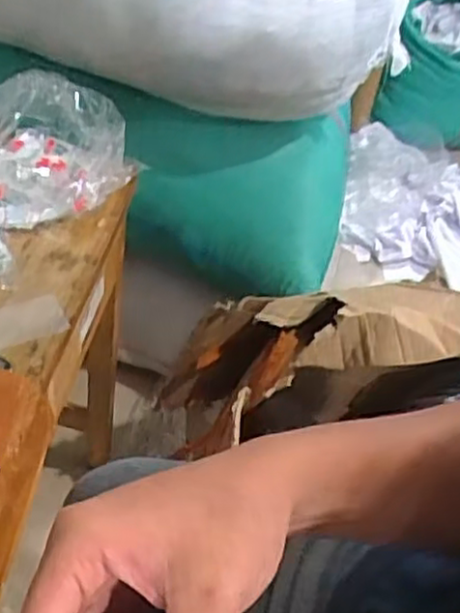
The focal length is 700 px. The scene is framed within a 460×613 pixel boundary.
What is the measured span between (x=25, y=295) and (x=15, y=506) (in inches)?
11.51

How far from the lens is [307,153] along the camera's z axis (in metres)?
1.210

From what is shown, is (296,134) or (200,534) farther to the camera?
(296,134)

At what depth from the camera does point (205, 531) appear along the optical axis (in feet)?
0.877

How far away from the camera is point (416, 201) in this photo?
196.1 centimetres

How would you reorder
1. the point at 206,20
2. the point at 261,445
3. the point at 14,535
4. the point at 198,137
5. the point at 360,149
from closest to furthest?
the point at 261,445
the point at 14,535
the point at 206,20
the point at 198,137
the point at 360,149

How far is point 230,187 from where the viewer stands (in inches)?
45.96

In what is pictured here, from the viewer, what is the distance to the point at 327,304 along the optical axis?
107.0 cm

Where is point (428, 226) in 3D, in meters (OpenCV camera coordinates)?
(0.482, -0.189, 1.886)

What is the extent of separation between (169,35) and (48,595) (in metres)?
0.836

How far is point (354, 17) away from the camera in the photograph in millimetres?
990

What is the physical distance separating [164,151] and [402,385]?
581 mm

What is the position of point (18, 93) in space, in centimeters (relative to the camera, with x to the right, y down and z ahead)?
(-24.3, -24.3, 80.4)

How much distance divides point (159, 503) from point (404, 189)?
1.787 metres

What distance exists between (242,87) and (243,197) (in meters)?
0.205

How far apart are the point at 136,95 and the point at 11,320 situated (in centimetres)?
50.7

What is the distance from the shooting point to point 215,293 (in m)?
1.397

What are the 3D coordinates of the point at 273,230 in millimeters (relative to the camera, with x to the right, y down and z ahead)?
(67, -123, 1224)

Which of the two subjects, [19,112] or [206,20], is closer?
[19,112]

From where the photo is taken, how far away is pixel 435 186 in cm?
191.0

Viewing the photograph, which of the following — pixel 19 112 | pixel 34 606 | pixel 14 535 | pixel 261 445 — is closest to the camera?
pixel 34 606

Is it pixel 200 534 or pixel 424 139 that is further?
pixel 424 139

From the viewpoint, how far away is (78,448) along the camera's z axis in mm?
1311
